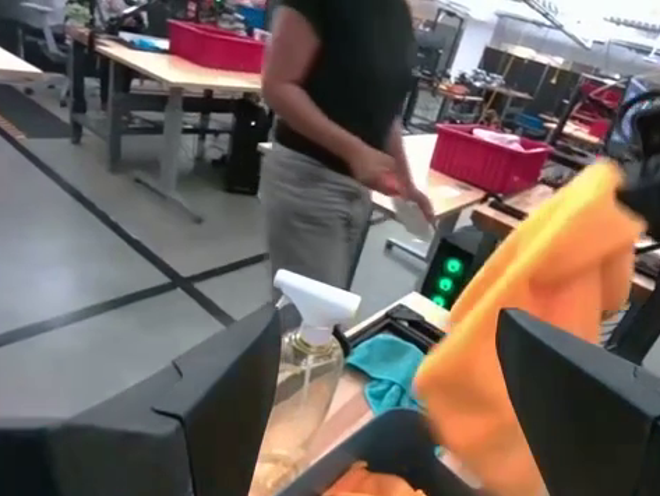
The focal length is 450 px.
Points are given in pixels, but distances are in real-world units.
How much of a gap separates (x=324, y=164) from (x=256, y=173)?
274.0 cm

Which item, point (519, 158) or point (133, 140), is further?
point (133, 140)

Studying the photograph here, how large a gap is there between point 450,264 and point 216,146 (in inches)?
105.84

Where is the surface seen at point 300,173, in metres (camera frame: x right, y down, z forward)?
(-0.068, -0.175, 1.077)

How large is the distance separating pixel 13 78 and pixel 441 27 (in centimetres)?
459.0

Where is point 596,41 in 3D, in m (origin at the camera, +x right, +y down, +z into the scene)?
(2.649, -2.056, 4.338)

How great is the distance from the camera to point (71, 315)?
1.991m

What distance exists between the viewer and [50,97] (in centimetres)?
469.9

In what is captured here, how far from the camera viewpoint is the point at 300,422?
0.474m

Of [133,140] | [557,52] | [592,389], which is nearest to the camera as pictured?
[592,389]

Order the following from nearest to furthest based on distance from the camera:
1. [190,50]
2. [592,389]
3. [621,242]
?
[592,389] → [621,242] → [190,50]

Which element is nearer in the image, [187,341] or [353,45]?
[353,45]

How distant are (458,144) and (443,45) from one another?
11.991 ft

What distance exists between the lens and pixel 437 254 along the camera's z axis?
2500 mm

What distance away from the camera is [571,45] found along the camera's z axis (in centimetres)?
449.3

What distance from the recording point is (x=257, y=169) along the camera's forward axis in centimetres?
370.8

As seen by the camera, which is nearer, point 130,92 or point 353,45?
point 353,45

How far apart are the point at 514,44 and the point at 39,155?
15.133 feet

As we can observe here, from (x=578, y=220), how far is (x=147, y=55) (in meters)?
3.450

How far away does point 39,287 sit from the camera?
209.7 cm

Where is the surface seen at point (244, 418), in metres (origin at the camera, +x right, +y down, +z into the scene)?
(-0.015, 0.031, 0.082)

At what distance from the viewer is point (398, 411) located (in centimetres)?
52.1

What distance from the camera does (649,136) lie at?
34.4cm
